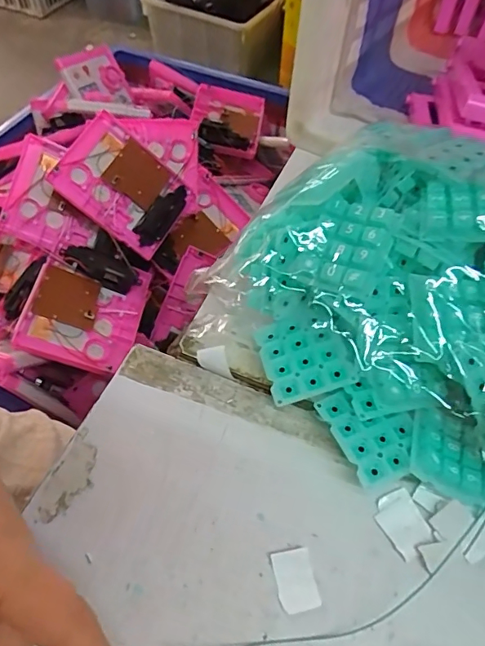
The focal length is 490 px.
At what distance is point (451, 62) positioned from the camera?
46.3cm

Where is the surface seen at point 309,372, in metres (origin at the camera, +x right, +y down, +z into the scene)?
(0.040, 0.030, 0.290)

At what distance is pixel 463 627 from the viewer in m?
0.245

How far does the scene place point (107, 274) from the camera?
2.056 ft

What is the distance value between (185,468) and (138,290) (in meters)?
0.410

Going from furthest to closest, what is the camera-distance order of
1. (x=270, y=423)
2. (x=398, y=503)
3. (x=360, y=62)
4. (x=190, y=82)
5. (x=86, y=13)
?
(x=86, y=13) > (x=190, y=82) > (x=360, y=62) > (x=270, y=423) > (x=398, y=503)

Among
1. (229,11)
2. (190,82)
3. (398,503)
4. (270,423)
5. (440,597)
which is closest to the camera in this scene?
(440,597)

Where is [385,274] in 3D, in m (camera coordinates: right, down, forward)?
(0.083, -0.028, 0.280)

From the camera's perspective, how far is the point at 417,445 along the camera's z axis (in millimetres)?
281

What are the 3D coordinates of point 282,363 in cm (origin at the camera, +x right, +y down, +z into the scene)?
(2.5, 2.5, 30.0)

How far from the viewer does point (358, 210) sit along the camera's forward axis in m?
0.289

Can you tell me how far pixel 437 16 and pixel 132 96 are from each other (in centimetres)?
66.5

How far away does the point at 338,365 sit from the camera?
288 millimetres

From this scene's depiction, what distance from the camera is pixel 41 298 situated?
60.0 centimetres

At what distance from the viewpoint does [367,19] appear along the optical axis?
0.442 meters

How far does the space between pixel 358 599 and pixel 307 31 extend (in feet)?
1.407

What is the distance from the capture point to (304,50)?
432mm

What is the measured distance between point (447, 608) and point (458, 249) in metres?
0.195

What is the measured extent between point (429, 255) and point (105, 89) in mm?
935

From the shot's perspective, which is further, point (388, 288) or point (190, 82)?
point (190, 82)

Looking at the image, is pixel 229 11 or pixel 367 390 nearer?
pixel 367 390

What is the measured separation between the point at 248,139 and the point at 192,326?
0.672 metres

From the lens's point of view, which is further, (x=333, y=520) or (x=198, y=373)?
(x=198, y=373)
